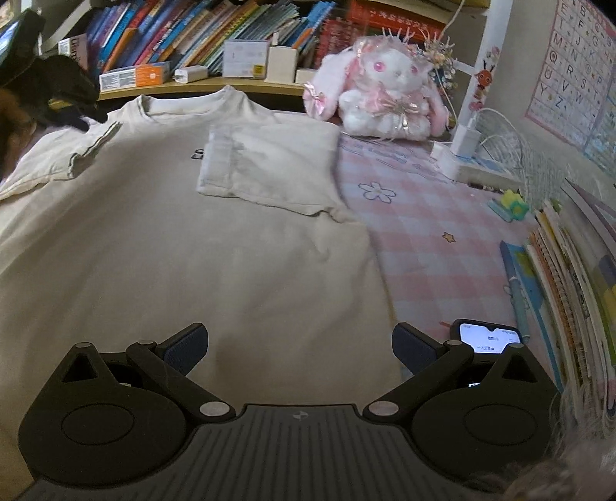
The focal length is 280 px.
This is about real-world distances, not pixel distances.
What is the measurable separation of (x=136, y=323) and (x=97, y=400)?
0.434 ft

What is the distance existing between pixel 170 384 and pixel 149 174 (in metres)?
0.28

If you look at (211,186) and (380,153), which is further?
(380,153)

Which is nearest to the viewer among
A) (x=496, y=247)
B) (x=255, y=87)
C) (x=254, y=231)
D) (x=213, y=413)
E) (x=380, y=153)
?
(x=213, y=413)

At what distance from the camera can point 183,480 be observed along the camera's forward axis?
0.04m

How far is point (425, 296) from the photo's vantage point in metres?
0.22

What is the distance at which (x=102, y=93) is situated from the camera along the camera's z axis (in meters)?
0.42

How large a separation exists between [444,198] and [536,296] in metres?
0.17

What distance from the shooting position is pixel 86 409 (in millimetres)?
46

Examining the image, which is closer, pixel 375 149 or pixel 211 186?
pixel 211 186

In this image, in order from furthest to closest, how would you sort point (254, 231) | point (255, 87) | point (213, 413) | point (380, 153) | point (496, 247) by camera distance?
point (255, 87) > point (380, 153) > point (496, 247) > point (254, 231) > point (213, 413)

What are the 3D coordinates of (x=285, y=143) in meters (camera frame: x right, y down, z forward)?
(-0.015, -0.143, 0.343)

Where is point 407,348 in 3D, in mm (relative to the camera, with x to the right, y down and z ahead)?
(47, 39, 112)

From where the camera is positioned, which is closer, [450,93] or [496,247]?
[496,247]

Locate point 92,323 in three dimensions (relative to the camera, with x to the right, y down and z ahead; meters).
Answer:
(-0.142, 0.046, 0.160)

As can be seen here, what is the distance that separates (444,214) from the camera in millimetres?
307

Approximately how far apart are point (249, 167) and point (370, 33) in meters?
0.42

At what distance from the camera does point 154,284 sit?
190 mm

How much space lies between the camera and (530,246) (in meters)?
0.26

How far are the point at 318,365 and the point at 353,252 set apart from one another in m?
0.10

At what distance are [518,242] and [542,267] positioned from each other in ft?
0.21

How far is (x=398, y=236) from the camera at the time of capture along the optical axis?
264 mm

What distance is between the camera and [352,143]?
0.40m
